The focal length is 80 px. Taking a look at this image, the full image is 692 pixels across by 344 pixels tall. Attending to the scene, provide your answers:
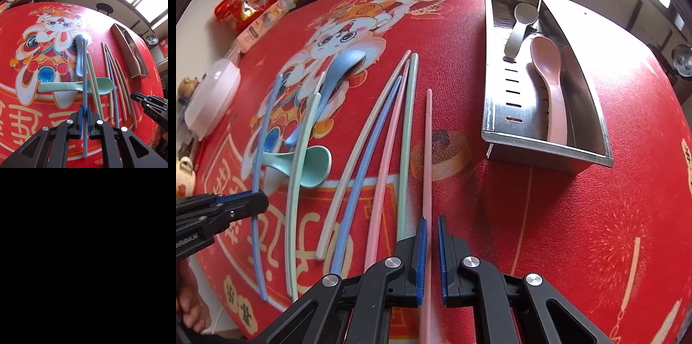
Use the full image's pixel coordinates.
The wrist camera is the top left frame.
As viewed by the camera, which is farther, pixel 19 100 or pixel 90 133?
pixel 19 100

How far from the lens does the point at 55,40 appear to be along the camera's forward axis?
0.175 metres

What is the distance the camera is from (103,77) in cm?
16.3

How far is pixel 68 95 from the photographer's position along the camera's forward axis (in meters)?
0.146

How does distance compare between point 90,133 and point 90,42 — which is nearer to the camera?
point 90,133

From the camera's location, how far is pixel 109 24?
328mm

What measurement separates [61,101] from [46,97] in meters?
0.029

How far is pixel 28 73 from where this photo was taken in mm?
129

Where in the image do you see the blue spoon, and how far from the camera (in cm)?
(79,58), 17.3 cm

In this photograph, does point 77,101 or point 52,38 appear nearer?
point 77,101

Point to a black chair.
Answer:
(104, 9)

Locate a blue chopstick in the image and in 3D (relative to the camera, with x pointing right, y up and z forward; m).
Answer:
[84, 77], at (0.001, 0.010, 0.124)

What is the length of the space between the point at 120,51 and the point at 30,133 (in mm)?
353

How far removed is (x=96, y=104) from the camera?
145 mm

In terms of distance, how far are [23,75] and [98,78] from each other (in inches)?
6.07

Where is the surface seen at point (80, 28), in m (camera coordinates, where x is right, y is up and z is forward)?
(-0.011, 0.189, 0.224)

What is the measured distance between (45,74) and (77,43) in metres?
0.109

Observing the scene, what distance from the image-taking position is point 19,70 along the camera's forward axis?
122mm

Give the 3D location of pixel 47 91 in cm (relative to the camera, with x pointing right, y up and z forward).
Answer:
(-6.0, -1.2, 12.3)

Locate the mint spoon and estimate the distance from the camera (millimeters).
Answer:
(74,87), 136 millimeters

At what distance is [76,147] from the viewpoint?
0.118 metres
